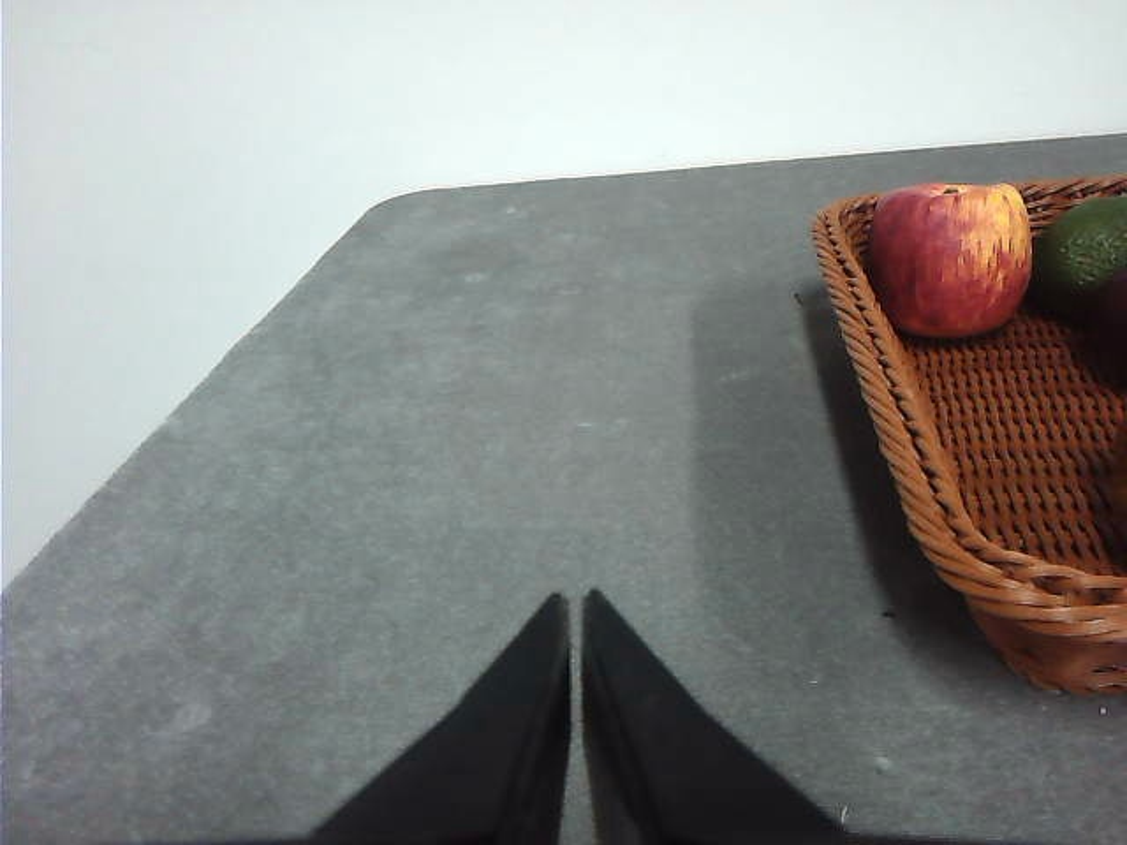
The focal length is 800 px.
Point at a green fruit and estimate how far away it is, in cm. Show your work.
Location: (1082, 250)
Opposite edges: (1078, 205), (1078, 321)
Span in the image = 321 - 205 = 116 px
Physical span ≈ 5.3 cm
Depth = focal length * physical span / span in the image = 800 * 5.3 / 116 = 36.6 cm
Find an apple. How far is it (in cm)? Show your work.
Location: (948, 245)
Opposite edges: (950, 183), (950, 337)
Span in the image = 337 - 183 = 154 px
Physical span ≈ 6.7 cm
Depth = focal length * physical span / span in the image = 800 * 6.7 / 154 = 34.8 cm
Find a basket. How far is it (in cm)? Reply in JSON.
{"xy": [995, 423], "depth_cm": 32.4}
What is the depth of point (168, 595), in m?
0.309
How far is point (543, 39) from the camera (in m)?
0.657
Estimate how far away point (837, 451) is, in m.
0.338
